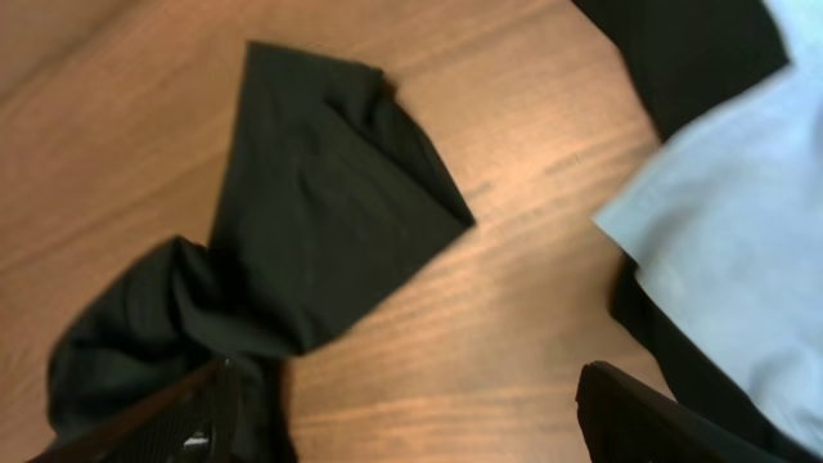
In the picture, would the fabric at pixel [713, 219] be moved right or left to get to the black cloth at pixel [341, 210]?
left
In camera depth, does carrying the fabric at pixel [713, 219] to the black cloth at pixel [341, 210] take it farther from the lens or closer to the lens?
farther
